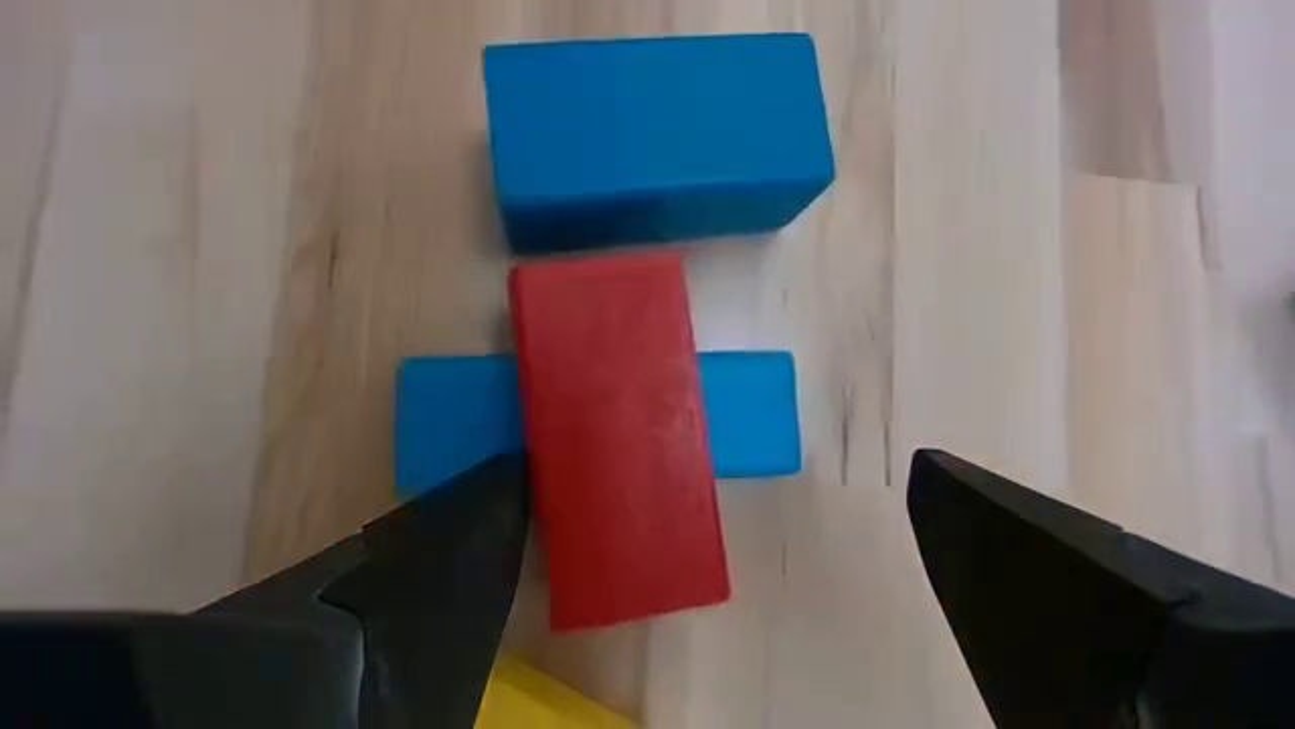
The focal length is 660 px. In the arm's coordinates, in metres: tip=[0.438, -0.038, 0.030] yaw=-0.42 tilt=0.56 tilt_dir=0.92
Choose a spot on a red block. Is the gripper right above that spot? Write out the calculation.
Red block: at (614, 438)
Where the gripper would land: (720, 479)
Error right in the image ≈ -0.018 m
Error up in the image ≈ 0.006 m
Image right, in the arm's axes = (cos(yaw), sin(yaw)) = (cos(-0.42), sin(-0.42)) = (0.913, -0.408)
Image up, in the arm's axes = (-sin(yaw), cos(yaw)) = (0.408, 0.913)
Move = error right × image right + error up × image up = -0.018 × (0.913, -0.408) + 0.006 × (0.408, 0.913) = (-0.014, 0.013) m
Target = tip + move = (0.438, -0.038) + (-0.014, 0.013) = (0.424, -0.025) m
Length of the move = √((-0.014)² + 0.013²) = 0.019 m
Lined up (within 0.02 m)? 0.019 < 0.02, so yes
